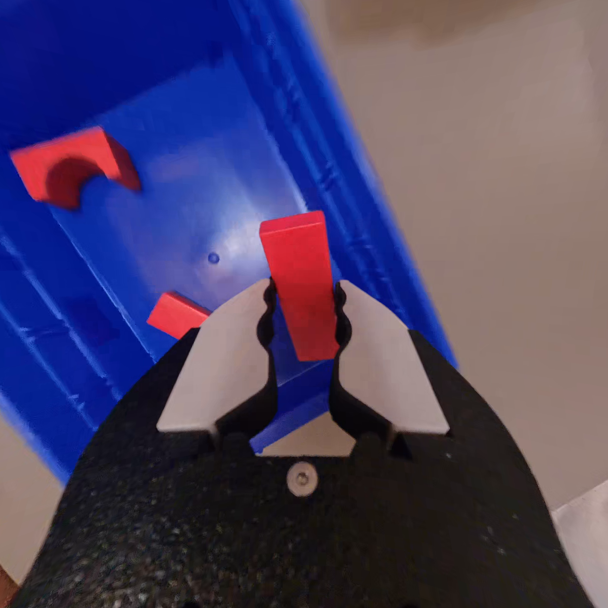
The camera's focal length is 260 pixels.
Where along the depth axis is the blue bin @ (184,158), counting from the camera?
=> Roughly 20.8 cm from the viewpoint.
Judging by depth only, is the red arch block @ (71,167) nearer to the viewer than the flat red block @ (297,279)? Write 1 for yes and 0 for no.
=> 0
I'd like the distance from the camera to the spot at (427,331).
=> Roughly 14.9 cm.
